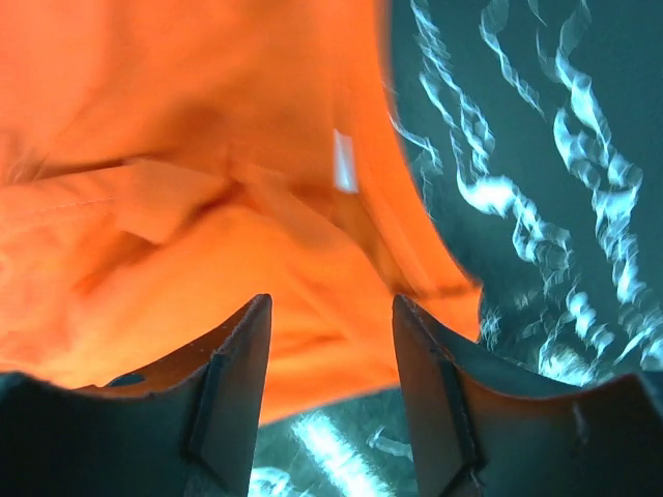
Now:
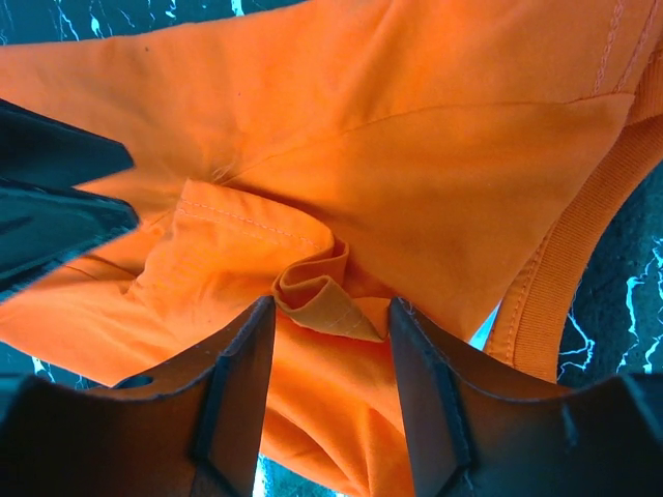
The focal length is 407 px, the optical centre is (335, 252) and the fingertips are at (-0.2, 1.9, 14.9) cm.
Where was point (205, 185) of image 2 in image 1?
[11, 191]
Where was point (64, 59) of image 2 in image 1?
out of view
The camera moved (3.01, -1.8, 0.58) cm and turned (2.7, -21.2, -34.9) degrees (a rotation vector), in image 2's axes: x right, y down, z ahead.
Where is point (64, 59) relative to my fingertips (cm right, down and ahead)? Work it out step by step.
Same point in image 1: out of view, so can't triangulate
Estimated depth ≈ 22.0 cm
Right of the camera ≈ -14.9 cm
Down from the camera ≈ -10.6 cm
Offset = (right, down, depth) − fingertips = (-14.9, -10.6, 22.0) − (-0.2, 1.9, 14.9) = (-14.7, -12.5, 7.1) cm
Is that point where the fingertips would close? no
